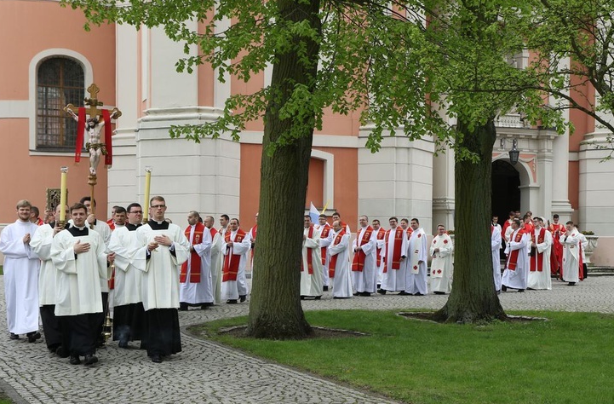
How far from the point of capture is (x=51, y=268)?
37.5 ft

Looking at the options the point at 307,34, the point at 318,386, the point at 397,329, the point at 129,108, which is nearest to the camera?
the point at 318,386

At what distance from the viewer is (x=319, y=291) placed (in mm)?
20401

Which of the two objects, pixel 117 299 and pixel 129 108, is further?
pixel 129 108

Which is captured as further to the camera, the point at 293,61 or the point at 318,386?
the point at 293,61

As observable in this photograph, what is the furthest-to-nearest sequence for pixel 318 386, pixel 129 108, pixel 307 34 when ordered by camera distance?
pixel 129 108
pixel 307 34
pixel 318 386

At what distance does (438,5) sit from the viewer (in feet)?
48.4

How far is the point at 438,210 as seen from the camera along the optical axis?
31110 mm

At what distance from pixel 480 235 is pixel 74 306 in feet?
21.9

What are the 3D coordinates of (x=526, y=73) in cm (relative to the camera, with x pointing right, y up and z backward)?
(318, 185, -1402)

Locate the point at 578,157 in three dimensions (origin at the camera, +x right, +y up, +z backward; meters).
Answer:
(9.69, 1.60, -34.60)

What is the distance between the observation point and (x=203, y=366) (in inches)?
422

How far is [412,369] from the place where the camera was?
10.4 metres

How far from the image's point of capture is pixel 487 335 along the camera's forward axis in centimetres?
1335

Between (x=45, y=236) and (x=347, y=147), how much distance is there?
676 inches

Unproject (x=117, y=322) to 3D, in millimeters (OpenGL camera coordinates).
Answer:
(-2455, -1558, -12525)

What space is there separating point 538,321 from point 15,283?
792cm

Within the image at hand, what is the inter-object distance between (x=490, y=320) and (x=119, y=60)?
693 inches

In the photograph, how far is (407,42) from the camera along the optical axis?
12.9 m

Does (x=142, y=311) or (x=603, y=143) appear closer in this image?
(x=142, y=311)

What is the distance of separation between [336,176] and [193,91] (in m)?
5.16

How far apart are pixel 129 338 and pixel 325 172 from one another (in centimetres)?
1606

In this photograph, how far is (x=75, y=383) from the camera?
967 cm
